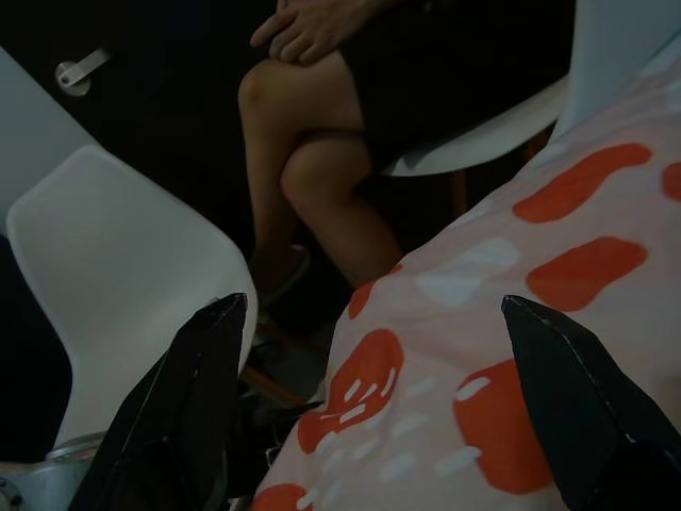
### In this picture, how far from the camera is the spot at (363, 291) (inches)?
10.3

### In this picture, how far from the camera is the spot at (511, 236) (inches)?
7.9

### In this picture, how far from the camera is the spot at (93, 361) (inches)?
32.9

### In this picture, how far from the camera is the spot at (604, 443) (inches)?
2.9

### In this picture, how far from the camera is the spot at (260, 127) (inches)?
25.8

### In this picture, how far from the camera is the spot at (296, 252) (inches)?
34.3

